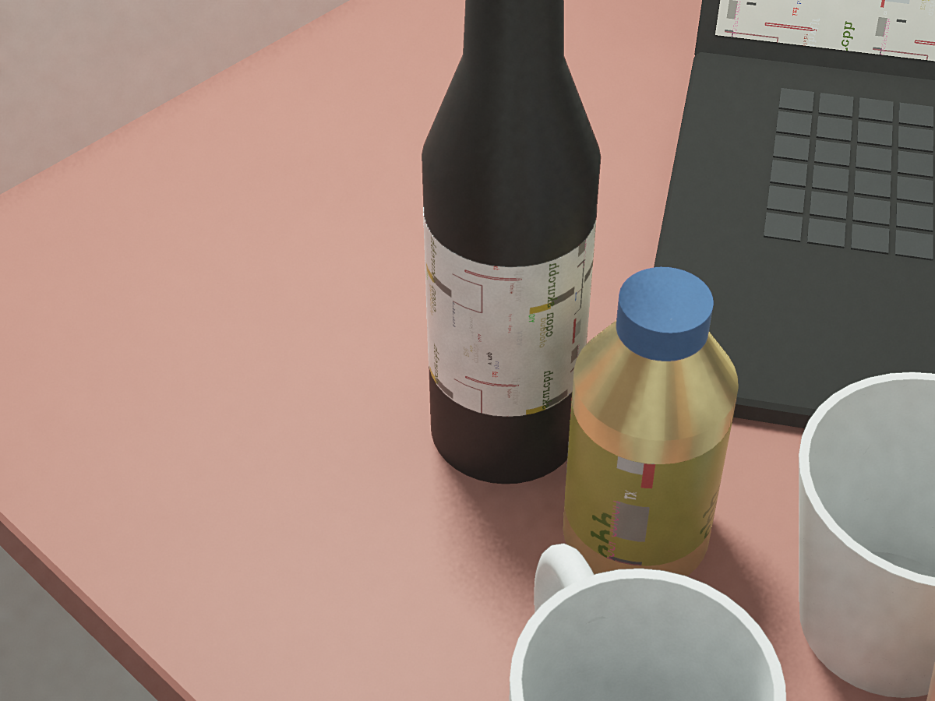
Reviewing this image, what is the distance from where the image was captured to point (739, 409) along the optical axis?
1.933 ft

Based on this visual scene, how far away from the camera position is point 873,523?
0.536 meters

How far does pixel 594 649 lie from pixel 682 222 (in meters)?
0.275

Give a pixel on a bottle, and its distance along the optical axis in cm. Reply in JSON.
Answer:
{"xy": [649, 429], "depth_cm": 47.7}

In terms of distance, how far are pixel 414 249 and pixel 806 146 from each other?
192 mm

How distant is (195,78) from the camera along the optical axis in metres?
0.749

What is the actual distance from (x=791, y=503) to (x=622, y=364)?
0.128m

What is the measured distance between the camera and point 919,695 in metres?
0.507

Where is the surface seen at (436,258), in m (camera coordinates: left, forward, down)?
(0.011, 0.505, -0.032)

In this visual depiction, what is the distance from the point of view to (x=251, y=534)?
1.826 ft

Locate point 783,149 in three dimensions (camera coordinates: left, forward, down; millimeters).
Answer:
(-148, 694, -95)

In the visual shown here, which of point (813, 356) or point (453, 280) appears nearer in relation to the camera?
point (453, 280)

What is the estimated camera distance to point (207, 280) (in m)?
0.652

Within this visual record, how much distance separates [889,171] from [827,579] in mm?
272

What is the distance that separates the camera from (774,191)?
673mm

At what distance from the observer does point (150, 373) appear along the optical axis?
614mm

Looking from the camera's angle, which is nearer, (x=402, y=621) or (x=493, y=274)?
(x=493, y=274)

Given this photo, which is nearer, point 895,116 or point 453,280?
point 453,280
